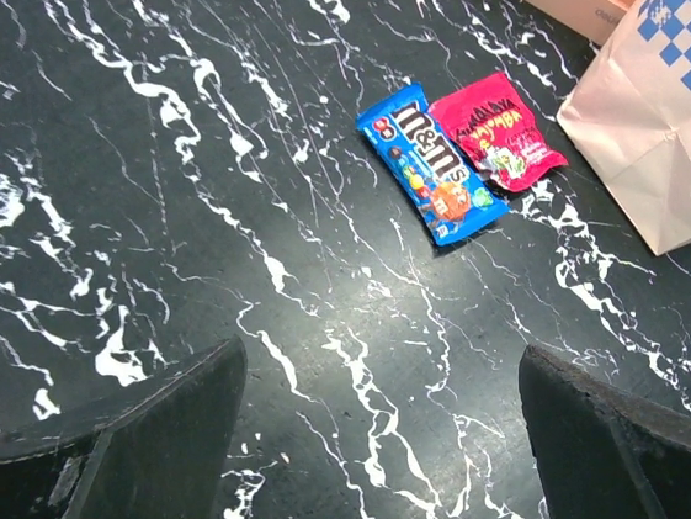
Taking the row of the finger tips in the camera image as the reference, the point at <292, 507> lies below it.
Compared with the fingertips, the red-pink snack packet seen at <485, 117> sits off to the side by 9 centimetres right.
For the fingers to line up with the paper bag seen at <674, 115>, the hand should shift 21 centimetres right.
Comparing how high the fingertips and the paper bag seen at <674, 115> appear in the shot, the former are lower.
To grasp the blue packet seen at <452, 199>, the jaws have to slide right.
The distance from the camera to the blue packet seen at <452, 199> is 38 centimetres.
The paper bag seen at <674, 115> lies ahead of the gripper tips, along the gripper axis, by 24 centimetres.
